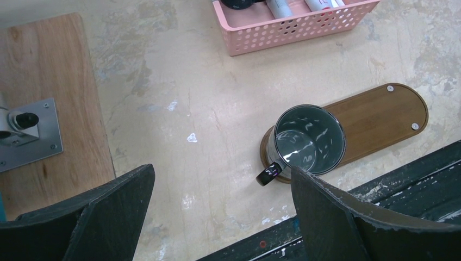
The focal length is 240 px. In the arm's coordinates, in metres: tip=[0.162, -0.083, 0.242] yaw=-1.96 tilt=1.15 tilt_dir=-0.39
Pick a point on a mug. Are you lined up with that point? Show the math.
Mug: at (306, 142)
Going straight down, the gripper lands at: (225, 192)
Offset right in the picture: about 0.122 m
Offset up in the picture: about 0.073 m
Picture right, in the arm's axes = (cos(yaw), sin(yaw)) = (cos(-1.96), sin(-1.96)) = (-0.379, -0.925)
Picture up, in the arm's axes = (-sin(yaw), cos(yaw)) = (0.925, -0.379)
Move = offset right * picture right + offset up * picture up = 0.122 * (-0.379, -0.925) + 0.073 * (0.925, -0.379) = (0.021, -0.141) m
Goal = tip + move = (0.162, -0.083) + (0.021, -0.141) = (0.183, -0.224) m
Length of the move = sqrt(0.021^2 + (-0.141)^2) = 0.143 m
Lined up (within 0.02 m)? 0.143 >= 0.02, so no
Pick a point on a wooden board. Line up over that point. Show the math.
Wooden board: at (377, 114)
Going straight down, the gripper lands at: (225, 192)
Offset right in the picture: about 0.256 m
Offset up in the picture: about 0.130 m
Picture right, in the arm's axes = (cos(yaw), sin(yaw)) = (cos(-1.96), sin(-1.96)) = (-0.379, -0.925)
Picture up, in the arm's axes = (-sin(yaw), cos(yaw)) = (0.925, -0.379)
Move = offset right * picture right + offset up * picture up = 0.256 * (-0.379, -0.925) + 0.130 * (0.925, -0.379) = (0.023, -0.286) m
Goal = tip + move = (0.162, -0.083) + (0.023, -0.286) = (0.185, -0.369) m
Length of the move = sqrt(0.023^2 + (-0.286)^2) = 0.287 m
Lined up already (within 0.02 m)? 0.287 >= 0.02, so no
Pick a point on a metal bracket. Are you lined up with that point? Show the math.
Metal bracket: at (26, 149)
Going straight down, the gripper lands at: (225, 192)
Offset right in the picture: about -0.314 m
Offset up in the picture: about 0.060 m
Picture right, in the arm's axes = (cos(yaw), sin(yaw)) = (cos(-1.96), sin(-1.96)) = (-0.379, -0.925)
Picture up, in the arm's axes = (-sin(yaw), cos(yaw)) = (0.925, -0.379)
Move = offset right * picture right + offset up * picture up = -0.314 * (-0.379, -0.925) + 0.060 * (0.925, -0.379) = (0.175, 0.268) m
Goal = tip + move = (0.162, -0.083) + (0.175, 0.268) = (0.337, 0.185) m
Length of the move = sqrt(0.175^2 + 0.268^2) = 0.320 m
Lined up (within 0.02 m)? 0.320 >= 0.02, so no
